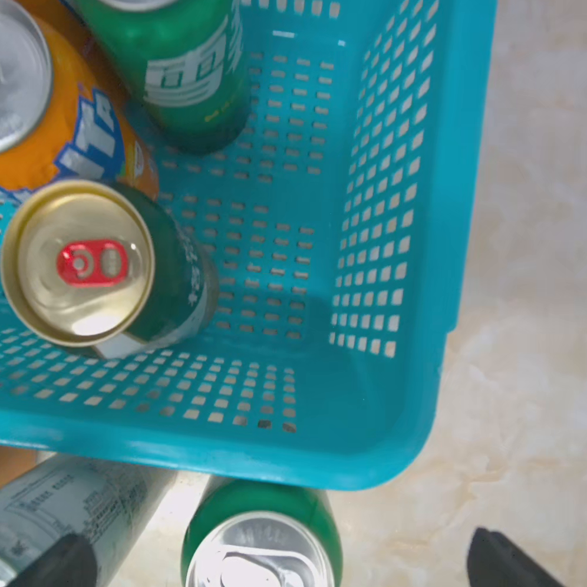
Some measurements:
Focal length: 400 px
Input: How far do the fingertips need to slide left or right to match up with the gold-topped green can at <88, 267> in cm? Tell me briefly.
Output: Probably 6.9cm left.
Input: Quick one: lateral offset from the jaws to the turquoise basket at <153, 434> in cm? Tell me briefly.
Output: Probably 5.1cm left.
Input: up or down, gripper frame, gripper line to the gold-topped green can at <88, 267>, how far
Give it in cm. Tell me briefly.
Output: 3.9cm up in the wrist view.
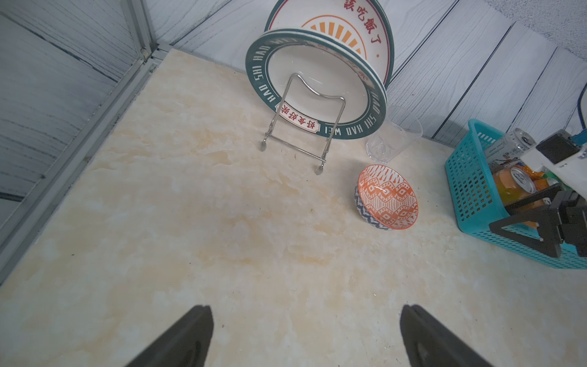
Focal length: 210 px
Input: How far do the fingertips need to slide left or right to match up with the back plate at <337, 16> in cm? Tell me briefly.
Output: Probably 5.0cm right.
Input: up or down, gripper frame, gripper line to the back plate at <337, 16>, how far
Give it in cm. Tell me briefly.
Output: 16.2cm up in the wrist view.
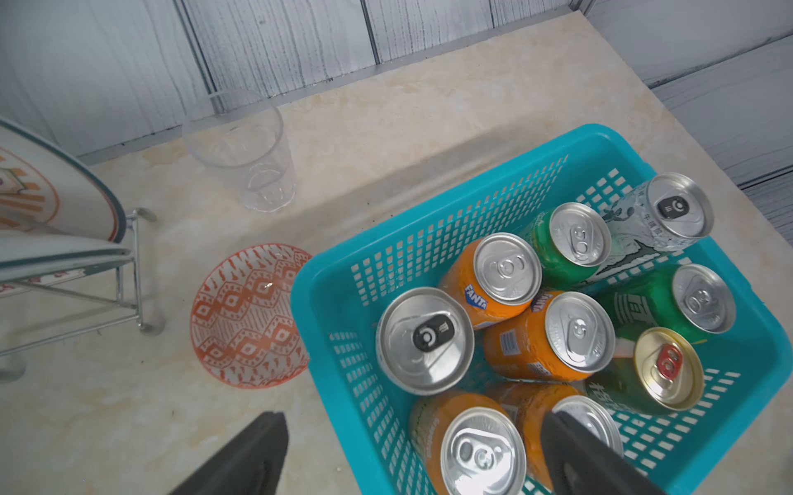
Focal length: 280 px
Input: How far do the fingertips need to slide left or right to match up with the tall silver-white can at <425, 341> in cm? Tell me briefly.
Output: Probably 1.1cm right.
